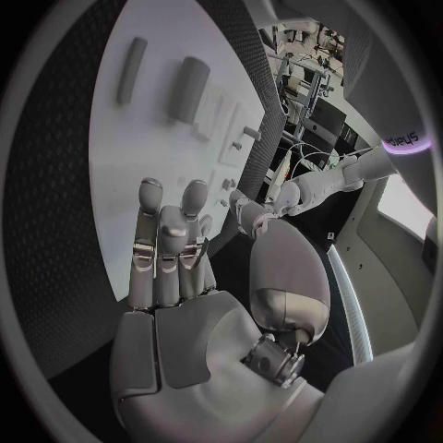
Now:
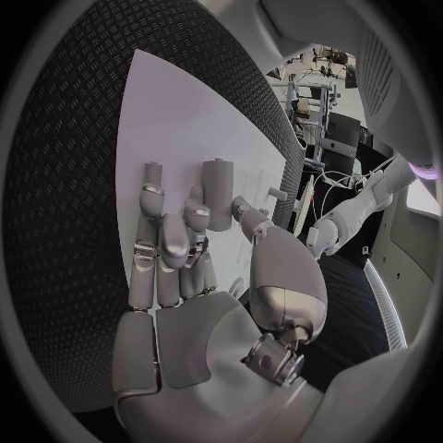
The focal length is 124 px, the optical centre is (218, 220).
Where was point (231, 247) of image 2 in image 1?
[200, 168]
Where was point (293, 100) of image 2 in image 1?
[285, 74]
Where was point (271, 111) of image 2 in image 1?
[256, 56]
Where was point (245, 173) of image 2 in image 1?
[222, 95]
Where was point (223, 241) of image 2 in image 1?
[193, 155]
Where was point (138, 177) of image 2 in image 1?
[124, 51]
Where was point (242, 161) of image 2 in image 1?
[220, 81]
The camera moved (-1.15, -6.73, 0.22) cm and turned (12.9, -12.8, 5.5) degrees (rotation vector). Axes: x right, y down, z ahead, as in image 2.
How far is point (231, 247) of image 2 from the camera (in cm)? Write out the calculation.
In image 1: (200, 168)
Lens distortion: too large to triangulate
Depth ~ 23.4 cm
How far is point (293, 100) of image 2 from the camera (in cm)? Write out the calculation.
In image 1: (285, 74)
Lens distortion: too large to triangulate
Depth ~ 84.6 cm
